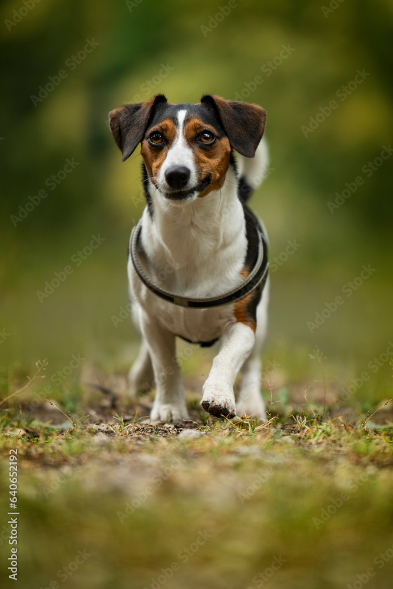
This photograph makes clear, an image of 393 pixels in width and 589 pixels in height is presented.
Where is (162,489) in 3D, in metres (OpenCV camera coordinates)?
(-0.13, 0.77, 2.27)

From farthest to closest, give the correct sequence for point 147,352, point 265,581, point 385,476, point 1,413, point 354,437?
1. point 147,352
2. point 1,413
3. point 354,437
4. point 385,476
5. point 265,581

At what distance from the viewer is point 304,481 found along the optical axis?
7.66 feet

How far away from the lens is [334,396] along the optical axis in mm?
4684

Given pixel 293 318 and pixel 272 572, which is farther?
pixel 293 318

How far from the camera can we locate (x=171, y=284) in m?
3.34

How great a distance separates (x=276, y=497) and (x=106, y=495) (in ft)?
2.17

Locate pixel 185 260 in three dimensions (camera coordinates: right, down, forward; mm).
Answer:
(-64, -198, 3295)

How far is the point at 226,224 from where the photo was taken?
327 centimetres

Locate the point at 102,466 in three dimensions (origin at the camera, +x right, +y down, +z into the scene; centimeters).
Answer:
(-40, 74, 245)

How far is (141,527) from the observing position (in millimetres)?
2119

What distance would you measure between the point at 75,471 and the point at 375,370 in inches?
128

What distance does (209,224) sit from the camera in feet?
10.6

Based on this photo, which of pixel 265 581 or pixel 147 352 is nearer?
pixel 265 581

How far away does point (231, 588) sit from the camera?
2016 millimetres

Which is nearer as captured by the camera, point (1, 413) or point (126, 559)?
point (126, 559)

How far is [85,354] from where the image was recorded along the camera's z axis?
5449mm

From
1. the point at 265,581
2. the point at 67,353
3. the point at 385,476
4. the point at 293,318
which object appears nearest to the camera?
the point at 265,581

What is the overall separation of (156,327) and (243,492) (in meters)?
1.55

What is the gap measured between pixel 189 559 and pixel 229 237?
178cm

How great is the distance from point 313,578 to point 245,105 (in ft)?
8.10

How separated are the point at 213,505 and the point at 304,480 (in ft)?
1.32
